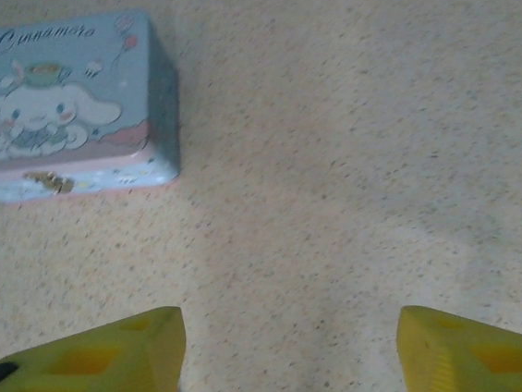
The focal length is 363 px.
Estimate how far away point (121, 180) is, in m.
0.295
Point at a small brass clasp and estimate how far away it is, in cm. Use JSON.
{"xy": [47, 182], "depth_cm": 27.4}
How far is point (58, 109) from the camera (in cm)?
26.6
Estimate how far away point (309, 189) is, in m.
0.312
